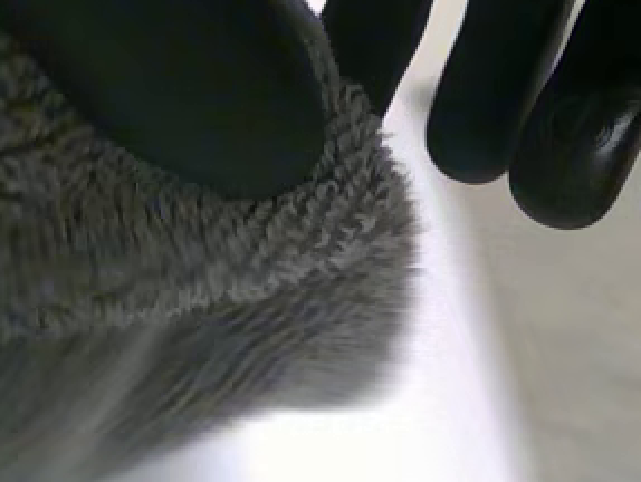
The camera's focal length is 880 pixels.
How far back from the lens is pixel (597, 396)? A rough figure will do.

60 centimetres.

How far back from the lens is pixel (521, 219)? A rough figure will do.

71 centimetres.

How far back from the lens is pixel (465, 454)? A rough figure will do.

56 centimetres.

